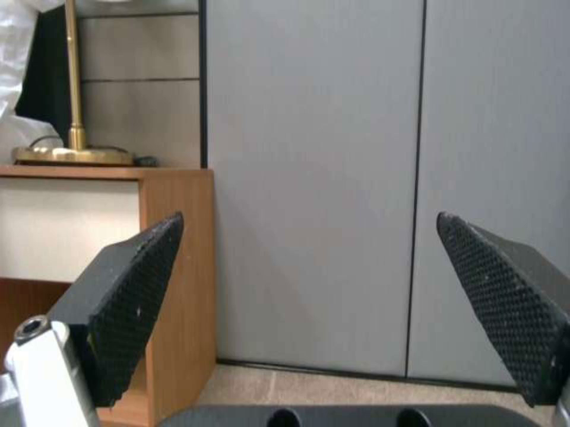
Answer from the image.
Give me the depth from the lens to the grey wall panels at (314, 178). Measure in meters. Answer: 0.721
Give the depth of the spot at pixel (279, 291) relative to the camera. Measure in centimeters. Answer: 77.9
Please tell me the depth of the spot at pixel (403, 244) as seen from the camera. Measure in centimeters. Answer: 69.8
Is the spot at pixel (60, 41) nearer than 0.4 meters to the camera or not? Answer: no
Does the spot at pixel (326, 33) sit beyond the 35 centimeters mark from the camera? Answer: yes
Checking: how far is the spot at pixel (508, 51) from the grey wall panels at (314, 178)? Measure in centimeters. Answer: 45.5
